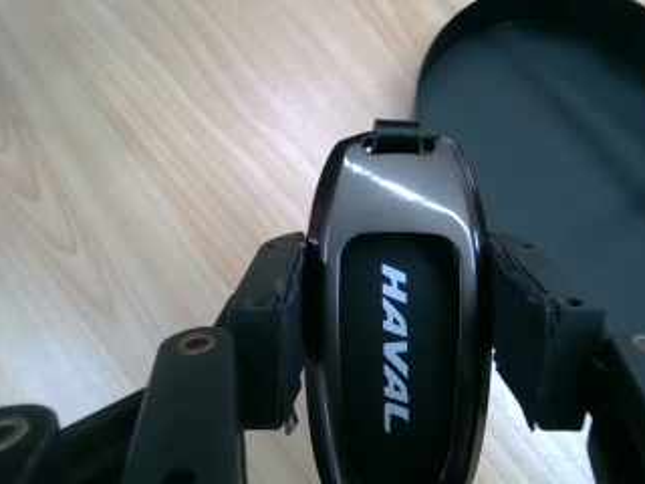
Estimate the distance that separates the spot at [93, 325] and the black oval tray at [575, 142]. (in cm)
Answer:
~27.7 cm
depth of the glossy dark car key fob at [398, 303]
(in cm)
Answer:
~8.5 cm
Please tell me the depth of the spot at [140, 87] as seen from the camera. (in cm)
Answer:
~26.4 cm
